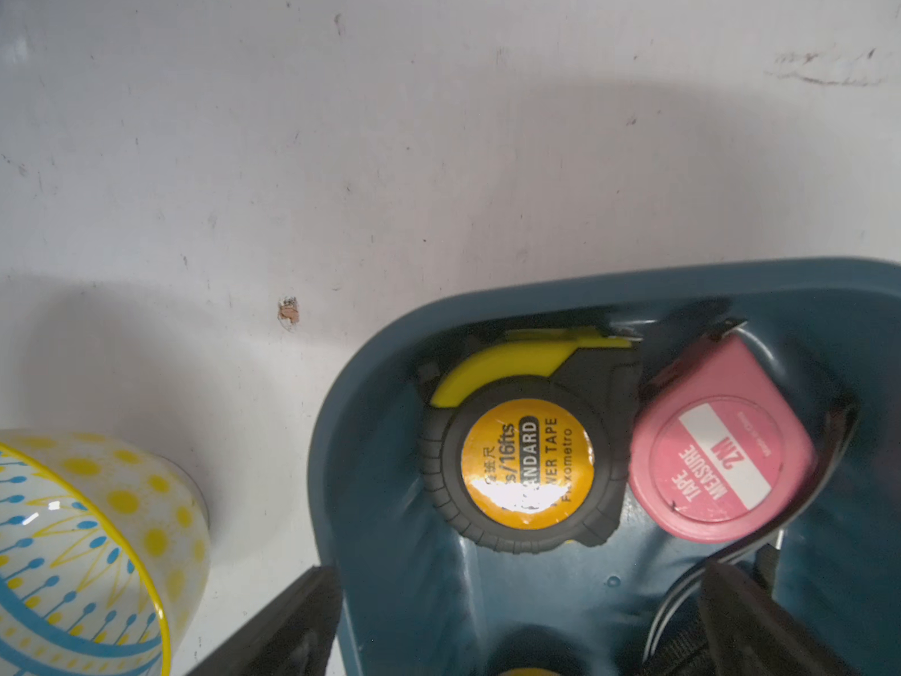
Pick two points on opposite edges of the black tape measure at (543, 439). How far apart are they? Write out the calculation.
Real size: about 6.4 cm
Opposite edges: (421, 428), (629, 448)
Size in pixels = sqrt((629 - 421)^2 + (448 - 428)^2) = 209 px
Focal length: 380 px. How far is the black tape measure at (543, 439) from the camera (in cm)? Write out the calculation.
Distance from the camera = focal length * real size / size in pixels = 380 * 6.4 / 209 = 11.6 cm
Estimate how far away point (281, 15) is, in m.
0.14
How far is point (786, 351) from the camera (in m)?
0.13
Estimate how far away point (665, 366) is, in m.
0.14
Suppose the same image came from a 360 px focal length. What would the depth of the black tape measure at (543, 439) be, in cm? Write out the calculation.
Distance from the camera = focal length * real size / size in pixels = 360 * 6.4 / 209 = 11.0 cm
